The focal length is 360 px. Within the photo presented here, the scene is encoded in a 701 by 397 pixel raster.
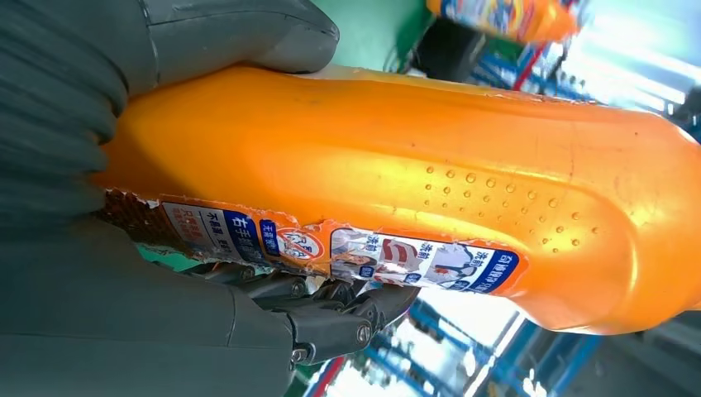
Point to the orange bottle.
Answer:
(414, 181)

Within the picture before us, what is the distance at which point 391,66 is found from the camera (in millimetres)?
715
